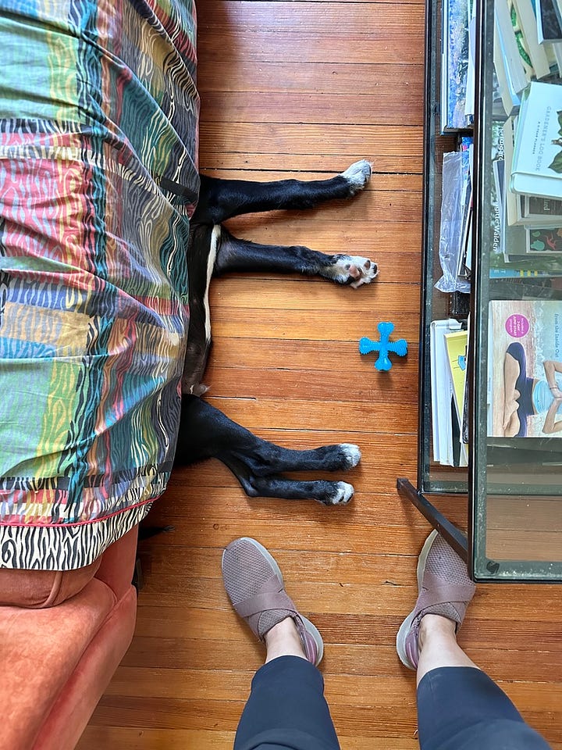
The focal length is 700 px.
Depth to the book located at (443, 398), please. 4.3 ft.
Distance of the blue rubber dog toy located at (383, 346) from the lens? 4.7 ft.
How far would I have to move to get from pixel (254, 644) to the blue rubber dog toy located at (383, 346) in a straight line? 2.2 ft.
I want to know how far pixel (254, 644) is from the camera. 4.8 ft.
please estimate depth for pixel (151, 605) 4.9 ft.
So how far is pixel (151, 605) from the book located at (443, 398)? 2.4 ft.
